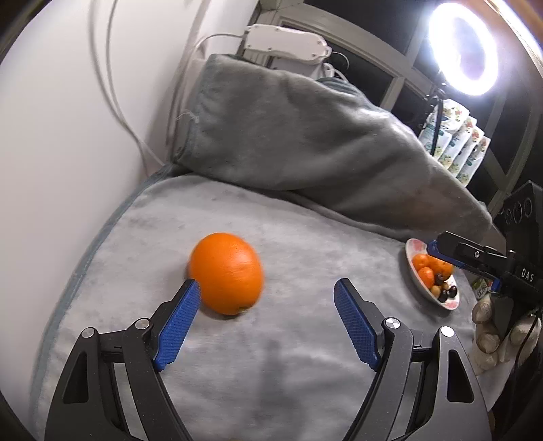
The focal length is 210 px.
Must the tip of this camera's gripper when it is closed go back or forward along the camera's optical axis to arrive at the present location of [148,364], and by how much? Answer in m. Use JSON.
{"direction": "back", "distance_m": 0.082}

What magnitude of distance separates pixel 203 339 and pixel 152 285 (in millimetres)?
69

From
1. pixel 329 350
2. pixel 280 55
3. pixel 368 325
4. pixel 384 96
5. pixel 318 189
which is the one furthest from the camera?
pixel 384 96

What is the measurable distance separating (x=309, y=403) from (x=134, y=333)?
15.6cm

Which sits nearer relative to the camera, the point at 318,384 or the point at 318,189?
the point at 318,384

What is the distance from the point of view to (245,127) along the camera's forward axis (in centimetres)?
28.1

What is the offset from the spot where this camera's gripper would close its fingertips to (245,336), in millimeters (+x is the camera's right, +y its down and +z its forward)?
(-20, 63, 35)

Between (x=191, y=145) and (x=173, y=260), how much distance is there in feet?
0.505

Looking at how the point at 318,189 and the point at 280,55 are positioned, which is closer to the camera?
the point at 280,55

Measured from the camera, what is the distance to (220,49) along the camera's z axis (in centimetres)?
27.0

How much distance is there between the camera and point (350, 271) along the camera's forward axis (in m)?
0.275

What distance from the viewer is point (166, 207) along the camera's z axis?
24.5 centimetres

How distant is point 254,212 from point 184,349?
20.6 centimetres

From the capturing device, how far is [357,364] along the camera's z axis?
0.168m

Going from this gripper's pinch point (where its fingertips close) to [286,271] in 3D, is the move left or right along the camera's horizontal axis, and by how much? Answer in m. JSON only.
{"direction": "right", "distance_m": 0.022}

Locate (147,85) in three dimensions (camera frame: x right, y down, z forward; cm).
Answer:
(-14.5, -17.0, 17.9)

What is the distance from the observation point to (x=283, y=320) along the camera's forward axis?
0.191 meters

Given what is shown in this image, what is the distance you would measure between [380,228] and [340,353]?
29.4cm

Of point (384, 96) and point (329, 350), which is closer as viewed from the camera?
point (329, 350)

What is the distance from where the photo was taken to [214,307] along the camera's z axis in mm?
161

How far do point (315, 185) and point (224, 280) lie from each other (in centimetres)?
23.5

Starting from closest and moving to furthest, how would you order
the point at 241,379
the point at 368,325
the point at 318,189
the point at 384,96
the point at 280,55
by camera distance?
the point at 368,325 < the point at 241,379 < the point at 280,55 < the point at 318,189 < the point at 384,96

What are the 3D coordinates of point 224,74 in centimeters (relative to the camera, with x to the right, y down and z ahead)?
(-6.0, -21.3, 23.3)

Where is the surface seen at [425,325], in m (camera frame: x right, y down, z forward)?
(0.249, 0.159, 0.232)

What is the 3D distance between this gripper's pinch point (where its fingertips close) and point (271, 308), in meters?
0.082

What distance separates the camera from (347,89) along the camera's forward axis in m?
0.241

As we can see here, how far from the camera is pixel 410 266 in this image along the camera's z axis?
293mm
